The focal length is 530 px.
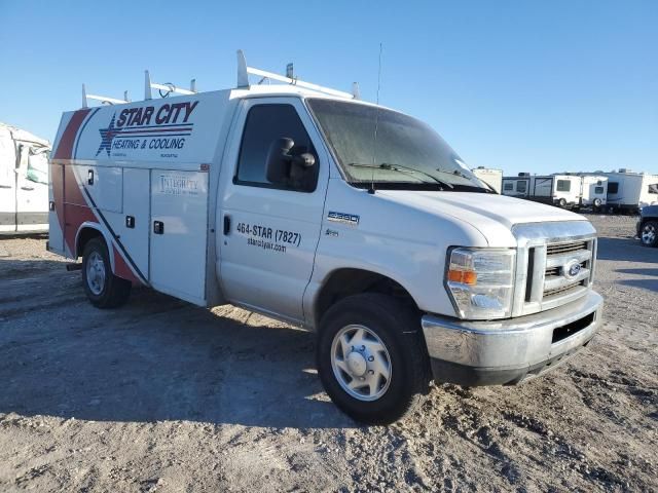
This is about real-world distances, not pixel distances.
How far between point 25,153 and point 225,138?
9815 millimetres

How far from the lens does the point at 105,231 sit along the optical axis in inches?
247

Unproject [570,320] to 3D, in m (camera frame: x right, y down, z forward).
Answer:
(1.61, 0.50, 3.58)

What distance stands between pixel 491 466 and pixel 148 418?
2311 millimetres

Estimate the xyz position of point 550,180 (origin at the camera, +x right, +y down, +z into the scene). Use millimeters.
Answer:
(15897, -4758, 38375)

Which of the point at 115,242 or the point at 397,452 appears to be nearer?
the point at 397,452

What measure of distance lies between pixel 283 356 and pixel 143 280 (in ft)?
6.02

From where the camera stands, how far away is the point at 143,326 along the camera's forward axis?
5.96 meters

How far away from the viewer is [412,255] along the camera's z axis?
3391 millimetres

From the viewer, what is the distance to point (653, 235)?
17.1 meters

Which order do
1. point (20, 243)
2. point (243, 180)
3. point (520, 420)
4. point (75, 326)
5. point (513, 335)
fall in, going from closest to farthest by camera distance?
point (513, 335), point (520, 420), point (243, 180), point (75, 326), point (20, 243)

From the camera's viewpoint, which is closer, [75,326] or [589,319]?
[589,319]

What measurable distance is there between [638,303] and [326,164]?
252 inches

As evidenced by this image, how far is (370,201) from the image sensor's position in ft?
11.9

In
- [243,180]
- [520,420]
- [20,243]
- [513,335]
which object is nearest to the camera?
[513,335]

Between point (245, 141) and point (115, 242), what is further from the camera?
point (115, 242)

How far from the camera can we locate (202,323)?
6141mm

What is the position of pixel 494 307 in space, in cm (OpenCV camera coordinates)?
(100, 37, 324)

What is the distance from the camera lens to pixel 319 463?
3230mm

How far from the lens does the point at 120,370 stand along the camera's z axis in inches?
181

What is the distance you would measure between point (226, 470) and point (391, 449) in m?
1.04

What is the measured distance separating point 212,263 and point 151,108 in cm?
215

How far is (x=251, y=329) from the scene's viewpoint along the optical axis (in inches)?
234
